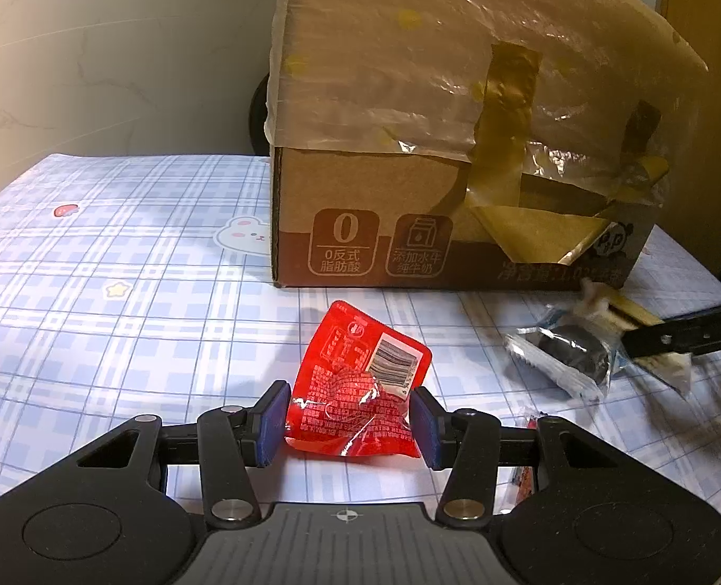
Find the distance between the spot at pixel x=498, y=329 and the camera. Use cm. Return JSON. -> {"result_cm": 23}
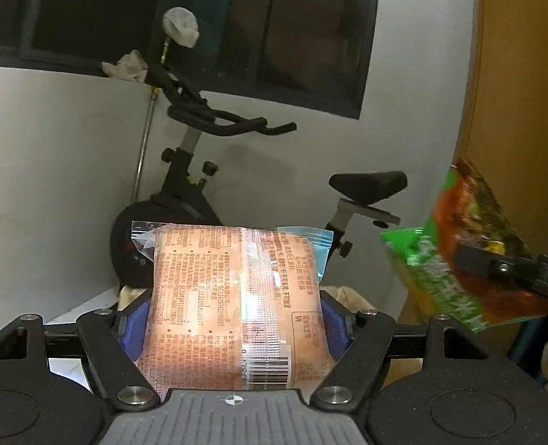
Find the distance between the spot at pixel x=55, y=127 and the camera. Use cm. Return JSON. -> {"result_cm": 97}
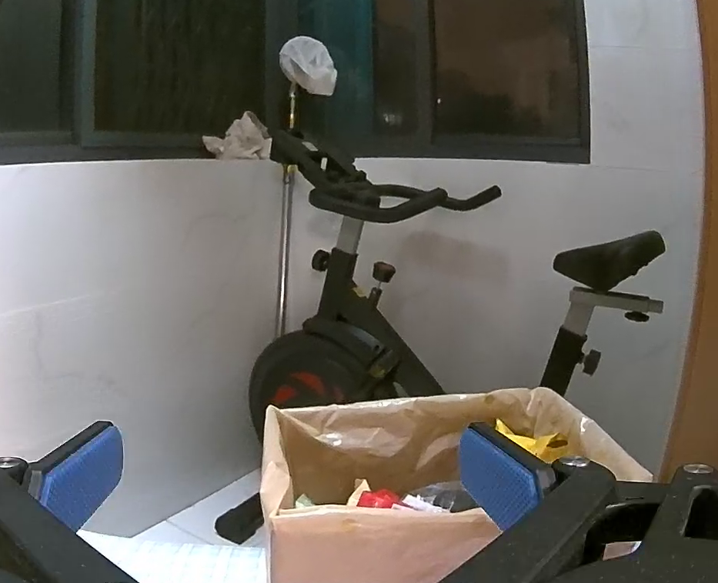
Find the distance between the spot at pixel x=34, y=148 and the camera. Use cm. Return JSON. -> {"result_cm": 115}
